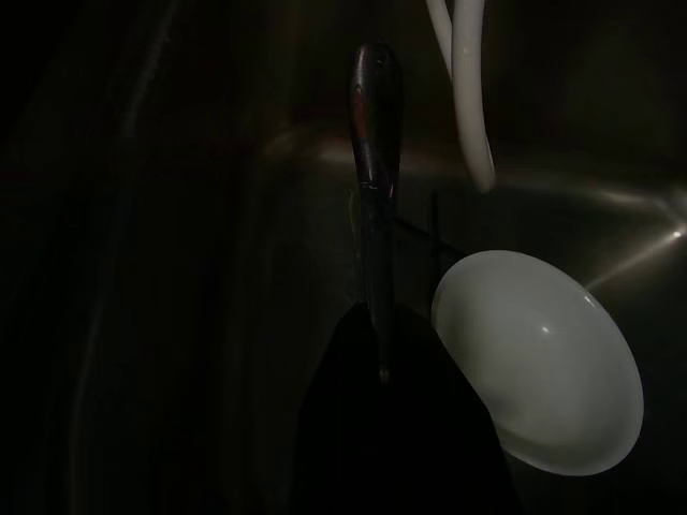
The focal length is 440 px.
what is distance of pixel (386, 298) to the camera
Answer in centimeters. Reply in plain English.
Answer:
Measured from the camera, pixel (386, 298) is 8.8 centimetres away.
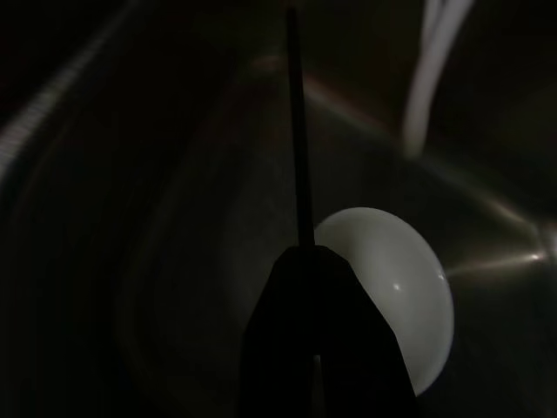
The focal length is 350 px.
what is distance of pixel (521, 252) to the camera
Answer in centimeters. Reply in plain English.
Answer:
Measured from the camera, pixel (521, 252) is 36.6 centimetres away.
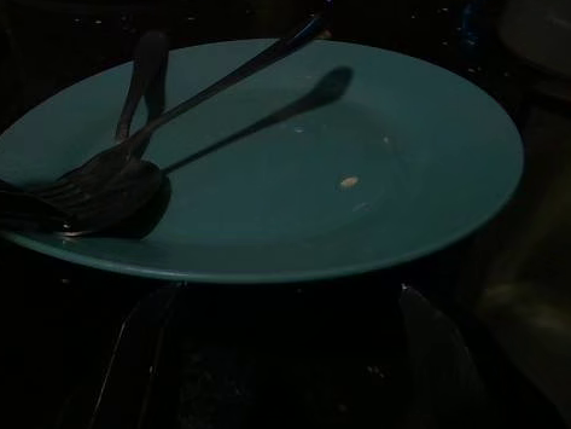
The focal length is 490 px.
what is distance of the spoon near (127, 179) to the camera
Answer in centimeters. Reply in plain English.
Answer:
Measured from the camera, the spoon near (127, 179) is 19.3 centimetres away.
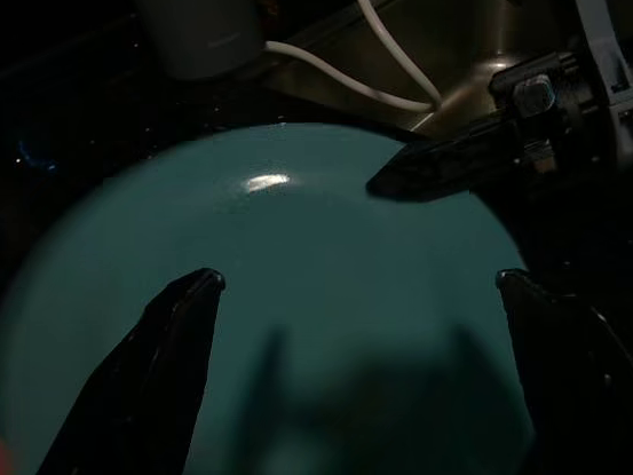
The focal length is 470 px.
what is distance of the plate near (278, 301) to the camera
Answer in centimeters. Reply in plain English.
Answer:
Measured from the camera, the plate near (278, 301) is 20.3 centimetres away.
